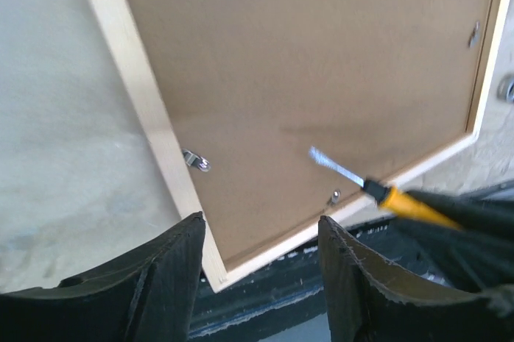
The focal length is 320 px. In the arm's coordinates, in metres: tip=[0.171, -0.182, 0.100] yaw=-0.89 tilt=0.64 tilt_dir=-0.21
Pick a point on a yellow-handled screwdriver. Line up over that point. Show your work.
Yellow-handled screwdriver: at (394, 200)
Where the gripper would land: (206, 160)
Gap right in the picture ≈ 0.100 m
Gap up in the picture ≈ -0.022 m
Picture right, in the arm's axes = (cos(yaw), sin(yaw)) = (cos(-0.89), sin(-0.89)) = (0.629, -0.777)
Picture up, in the arm's axes = (-sin(yaw), cos(yaw)) = (0.777, 0.629)
Move = gap right × picture right + gap up × picture up = 0.100 × (0.629, -0.777) + (-0.022) × (0.777, 0.629) = (0.046, -0.092) m
New position = tip + move = (0.171, -0.182) + (0.046, -0.092) = (0.217, -0.274) m
Length of the move = √(0.046² + (-0.092)²) = 0.103 m
Already lined up (within 0.02 m)? 0.103 ≥ 0.02, so no
